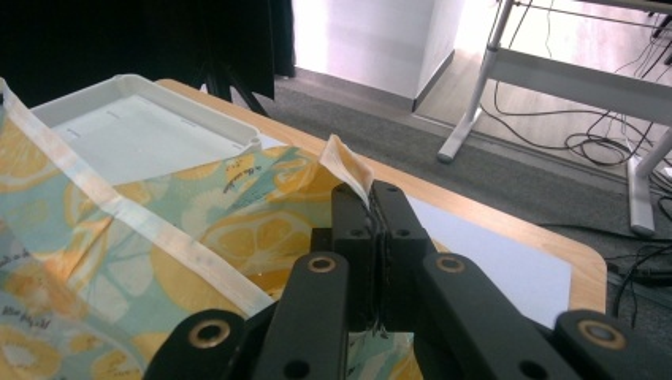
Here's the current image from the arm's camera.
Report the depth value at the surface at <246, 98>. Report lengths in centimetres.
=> Somewhere near 159 cm.
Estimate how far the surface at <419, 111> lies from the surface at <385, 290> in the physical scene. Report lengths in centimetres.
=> They're about 183 cm apart.
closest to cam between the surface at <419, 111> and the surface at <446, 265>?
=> The surface at <446, 265>, it seems.
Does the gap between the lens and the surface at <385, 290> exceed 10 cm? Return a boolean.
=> false
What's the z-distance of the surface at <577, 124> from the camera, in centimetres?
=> About 178 cm from the camera.
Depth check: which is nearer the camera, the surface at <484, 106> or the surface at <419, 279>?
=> It looks like the surface at <419, 279> is nearer.
